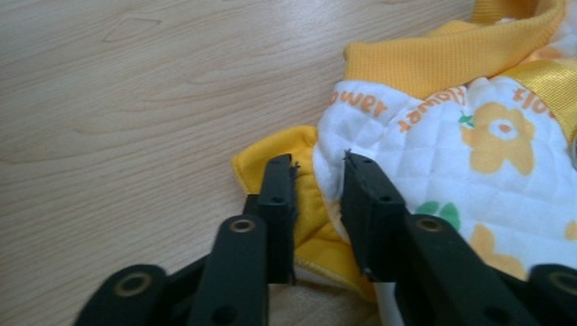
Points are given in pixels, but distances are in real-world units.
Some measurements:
how far between point [76, 88] and point [445, 238]
Answer: 0.165 meters.
how far between point [359, 137] and point [543, 171]
Answer: 0.052 meters.
how far between point [64, 179] and point [70, 272]
Answer: 0.038 meters.
Which lies at a shorter distance from the camera: point [76, 88] or point [543, 171]?
Answer: Point [543, 171].
